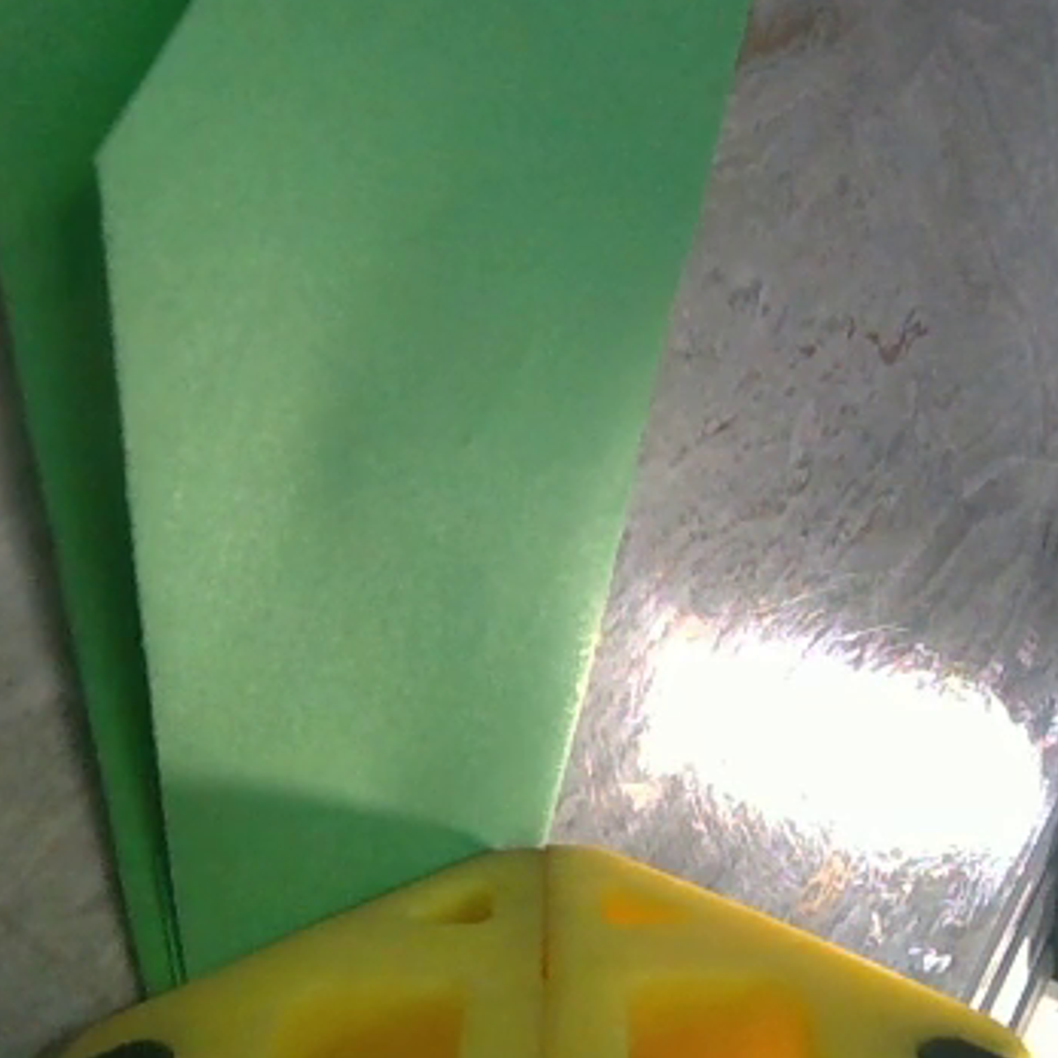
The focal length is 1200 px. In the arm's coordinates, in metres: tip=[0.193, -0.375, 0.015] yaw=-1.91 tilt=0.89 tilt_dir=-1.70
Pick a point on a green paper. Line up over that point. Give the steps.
Green paper: pixel (403, 163)
Going straight down, the gripper lands at: (492, 895)
Gap right in the image ≈ -0.013 m
Gap up in the image ≈ 0.057 m
Image right, in the arm's axes = (cos(yaw), sin(yaw)) = (cos(-1.91), sin(-1.91)) = (-0.333, -0.943)
Image up, in the arm's axes = (-sin(yaw), cos(yaw)) = (0.943, -0.333)
Move = gap right × image right + gap up × image up = -0.013 × (-0.333, -0.943) + 0.057 × (0.943, -0.333) = (0.058, -0.007) m
New position = tip + move = (0.193, -0.375) + (0.058, -0.007) = (0.251, -0.382) m
Length of the move = √(0.058² + (-0.007)²) = 0.058 m
Lined up before the move (within 0.02 m)? 0.058 ≥ 0.02, so no
